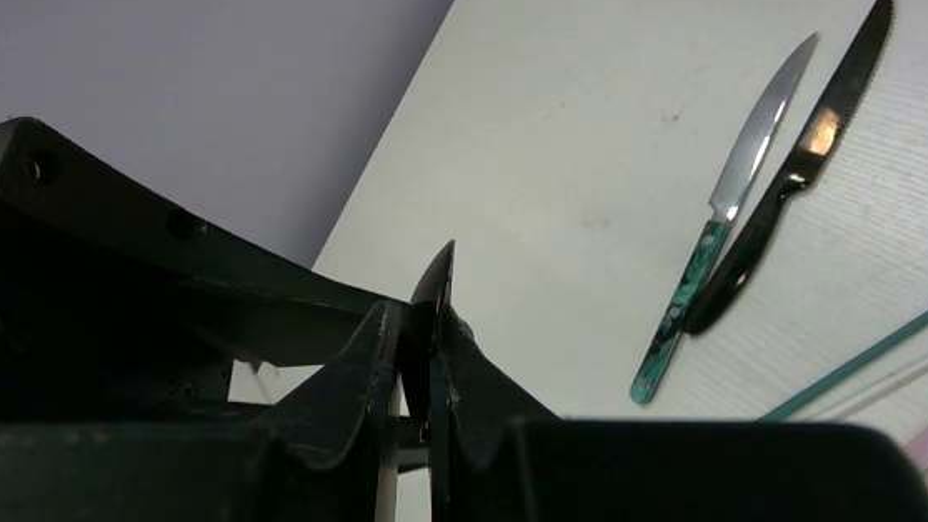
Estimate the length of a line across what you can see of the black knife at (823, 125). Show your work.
Physical size ~ 19.7 cm
Opposite edges: (700, 332), (892, 12)
Apparent size = sqrt((892 - 700)**2 + (332 - 12)**2) = 373 px
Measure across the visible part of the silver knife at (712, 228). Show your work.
Physical size ~ 22.7 cm
Opposite edges: (633, 401), (798, 45)
Apparent size = sqrt((798 - 633)**2 + (401 - 45)**2) = 392 px
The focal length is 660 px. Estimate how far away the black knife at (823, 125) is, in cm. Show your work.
Depth = focal length * physical size / apparent size = 660 * 19.7 / 373 = 34.9 cm
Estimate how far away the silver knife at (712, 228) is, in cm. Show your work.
Depth = focal length * physical size / apparent size = 660 * 22.7 / 392 = 38.2 cm
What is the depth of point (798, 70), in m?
0.371
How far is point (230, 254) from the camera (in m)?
0.160
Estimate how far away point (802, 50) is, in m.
0.372
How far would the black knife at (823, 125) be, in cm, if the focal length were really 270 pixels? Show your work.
Depth = focal length * physical size / apparent size = 270 * 19.7 / 373 = 14.3 cm
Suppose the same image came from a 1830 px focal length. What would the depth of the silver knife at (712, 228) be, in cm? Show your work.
Depth = focal length * physical size / apparent size = 1830 * 22.7 / 392 = 106.0 cm
